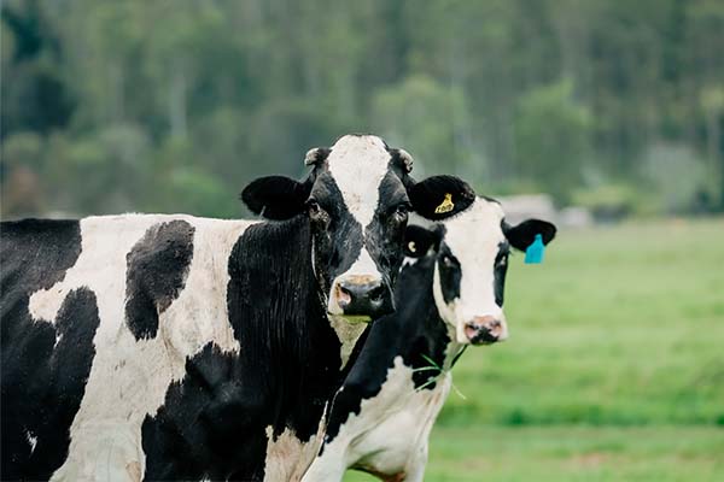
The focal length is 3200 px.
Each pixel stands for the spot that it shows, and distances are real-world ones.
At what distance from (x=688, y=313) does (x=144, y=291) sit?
51.6 m

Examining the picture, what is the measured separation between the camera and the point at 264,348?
1405 cm

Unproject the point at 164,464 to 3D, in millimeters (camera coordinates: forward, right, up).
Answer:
(13430, -828, -940)

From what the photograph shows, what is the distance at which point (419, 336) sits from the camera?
20.6 meters

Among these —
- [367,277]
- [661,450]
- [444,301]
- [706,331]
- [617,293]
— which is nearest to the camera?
[367,277]

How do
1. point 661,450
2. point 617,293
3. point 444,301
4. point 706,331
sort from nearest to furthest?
point 444,301 → point 661,450 → point 706,331 → point 617,293

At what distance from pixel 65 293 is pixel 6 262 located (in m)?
0.42

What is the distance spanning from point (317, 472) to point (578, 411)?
22.4m

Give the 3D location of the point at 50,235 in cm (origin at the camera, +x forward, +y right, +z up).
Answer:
(1431, -140, 2)

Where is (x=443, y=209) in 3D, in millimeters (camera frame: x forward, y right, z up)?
(15023, 382, 150)

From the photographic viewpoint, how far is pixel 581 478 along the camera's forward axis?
2862cm

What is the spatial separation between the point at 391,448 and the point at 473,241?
4.72 feet

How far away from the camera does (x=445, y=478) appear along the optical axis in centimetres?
2867

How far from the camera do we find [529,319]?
64.8m

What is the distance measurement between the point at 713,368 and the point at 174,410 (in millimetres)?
31896

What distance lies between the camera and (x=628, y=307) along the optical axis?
69.9 m

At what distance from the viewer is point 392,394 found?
802 inches

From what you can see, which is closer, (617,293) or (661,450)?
(661,450)

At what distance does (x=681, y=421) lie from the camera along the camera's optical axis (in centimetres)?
3953

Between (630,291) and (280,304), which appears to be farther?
(630,291)

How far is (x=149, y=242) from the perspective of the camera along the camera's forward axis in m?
14.2

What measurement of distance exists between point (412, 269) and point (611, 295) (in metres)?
53.8

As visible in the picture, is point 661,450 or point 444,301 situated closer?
point 444,301
